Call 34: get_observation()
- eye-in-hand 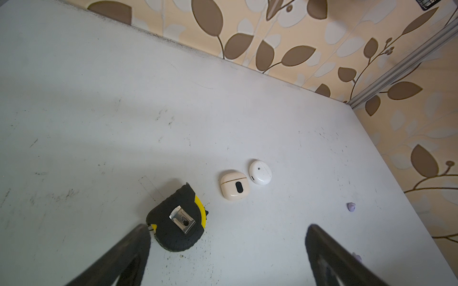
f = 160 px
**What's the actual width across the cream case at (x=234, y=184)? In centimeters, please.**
About 5.3 centimetres.

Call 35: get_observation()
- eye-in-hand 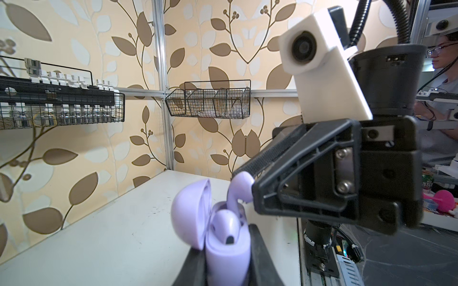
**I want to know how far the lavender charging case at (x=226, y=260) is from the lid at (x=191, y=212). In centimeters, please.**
About 2.4 centimetres.

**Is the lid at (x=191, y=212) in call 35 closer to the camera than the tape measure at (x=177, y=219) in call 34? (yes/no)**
Yes.

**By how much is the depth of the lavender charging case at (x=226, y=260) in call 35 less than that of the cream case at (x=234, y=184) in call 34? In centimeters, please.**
21.9 centimetres.

